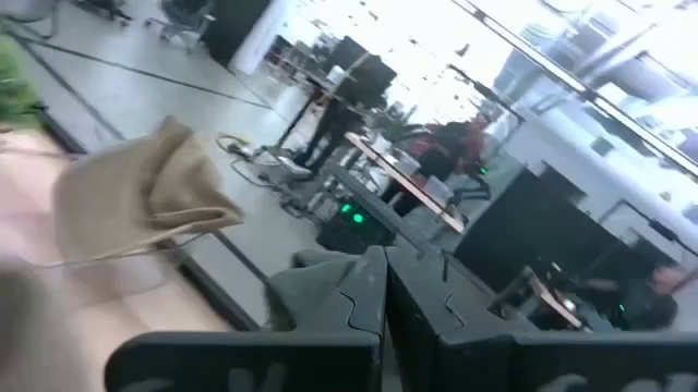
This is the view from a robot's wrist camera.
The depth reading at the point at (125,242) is 1.3 feet.
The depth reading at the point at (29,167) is 1.6 feet.
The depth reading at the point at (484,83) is 12.0 feet.
